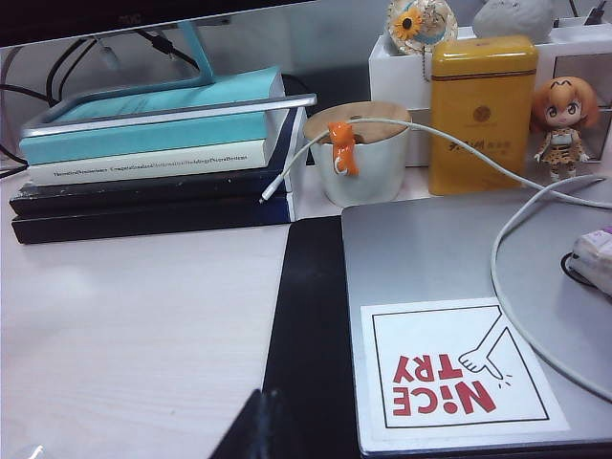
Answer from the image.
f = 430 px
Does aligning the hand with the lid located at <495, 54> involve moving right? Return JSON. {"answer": true}
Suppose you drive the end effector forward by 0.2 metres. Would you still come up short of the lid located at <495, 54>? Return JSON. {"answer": true}
